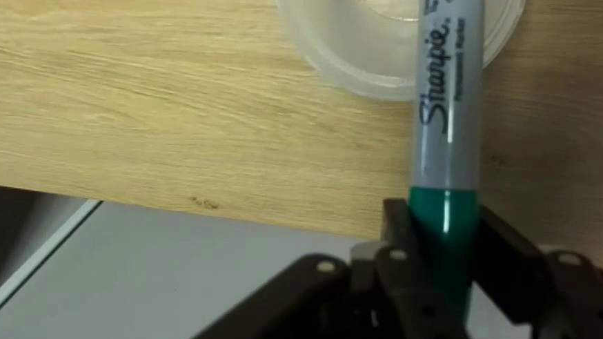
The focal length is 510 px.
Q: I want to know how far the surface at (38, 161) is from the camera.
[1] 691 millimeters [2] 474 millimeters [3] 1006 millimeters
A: 2
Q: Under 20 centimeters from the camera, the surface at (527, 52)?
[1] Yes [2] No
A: 2
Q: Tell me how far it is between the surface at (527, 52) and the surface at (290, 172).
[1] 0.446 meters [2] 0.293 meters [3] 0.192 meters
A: 3
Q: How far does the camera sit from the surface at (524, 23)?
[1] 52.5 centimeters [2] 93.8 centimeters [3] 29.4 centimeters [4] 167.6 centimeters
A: 3
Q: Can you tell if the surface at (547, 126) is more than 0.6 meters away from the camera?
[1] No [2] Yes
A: 1
